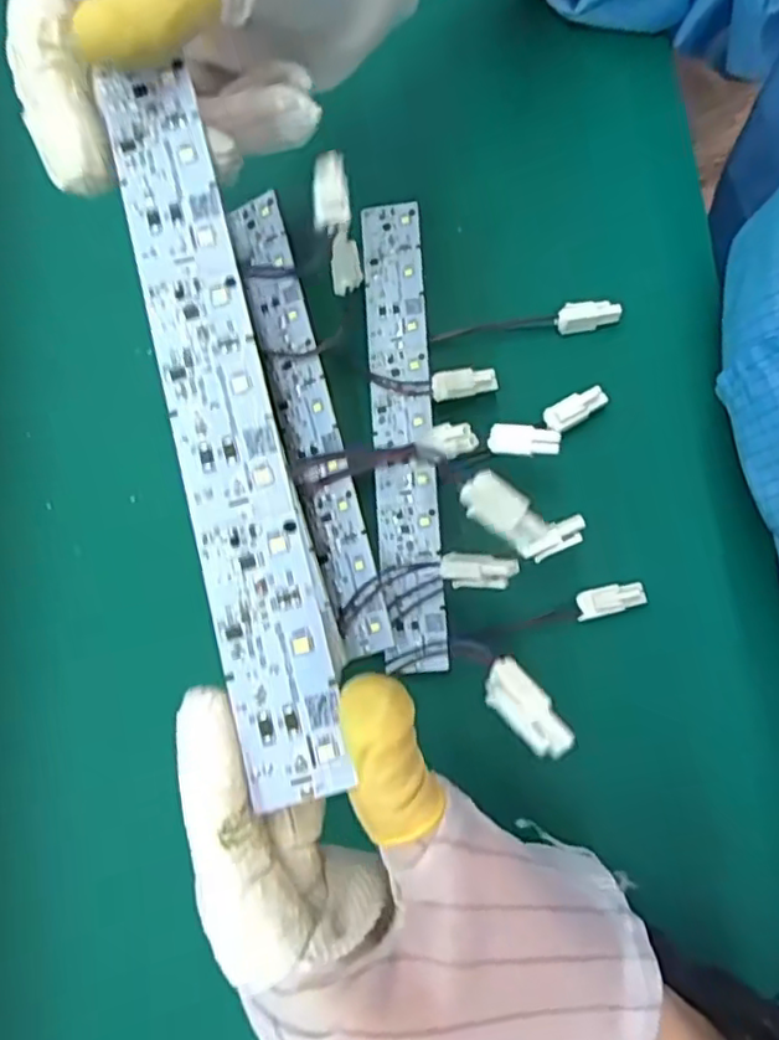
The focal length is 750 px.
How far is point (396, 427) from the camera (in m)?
0.298
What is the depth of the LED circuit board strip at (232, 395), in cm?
18.2
